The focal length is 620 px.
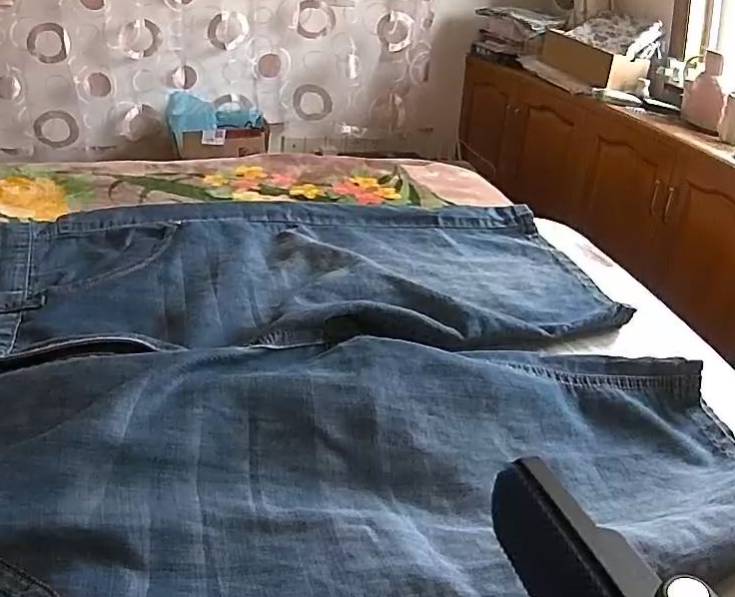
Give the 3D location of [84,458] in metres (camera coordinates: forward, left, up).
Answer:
(0.250, 0.126, -0.074)

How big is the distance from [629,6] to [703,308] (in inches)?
47.50

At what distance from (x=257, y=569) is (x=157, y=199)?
3.882 feet

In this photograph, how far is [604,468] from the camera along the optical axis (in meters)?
0.348

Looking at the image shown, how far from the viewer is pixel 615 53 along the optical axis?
5.889ft

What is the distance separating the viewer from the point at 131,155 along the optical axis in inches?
81.11

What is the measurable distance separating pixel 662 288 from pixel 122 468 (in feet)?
5.412

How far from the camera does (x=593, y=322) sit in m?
0.475

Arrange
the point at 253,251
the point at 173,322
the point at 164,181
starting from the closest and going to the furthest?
the point at 173,322 → the point at 253,251 → the point at 164,181

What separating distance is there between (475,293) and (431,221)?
13.0cm

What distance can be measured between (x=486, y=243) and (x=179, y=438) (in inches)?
16.09

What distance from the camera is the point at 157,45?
1918 millimetres

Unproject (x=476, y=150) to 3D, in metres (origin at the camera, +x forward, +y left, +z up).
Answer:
(2.417, -0.456, 0.589)

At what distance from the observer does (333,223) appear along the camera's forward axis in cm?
59.0

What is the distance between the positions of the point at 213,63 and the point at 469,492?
204.7cm

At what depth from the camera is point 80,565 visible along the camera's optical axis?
0.220 metres

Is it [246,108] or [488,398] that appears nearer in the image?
[488,398]

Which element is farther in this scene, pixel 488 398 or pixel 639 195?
pixel 639 195

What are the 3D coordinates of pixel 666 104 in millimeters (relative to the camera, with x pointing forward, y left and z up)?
(1793, -1019, 617)

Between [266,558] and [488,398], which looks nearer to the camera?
[266,558]

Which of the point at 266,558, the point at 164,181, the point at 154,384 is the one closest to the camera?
the point at 266,558

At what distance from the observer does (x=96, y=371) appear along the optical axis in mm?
294

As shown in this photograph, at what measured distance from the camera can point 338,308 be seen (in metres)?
0.377
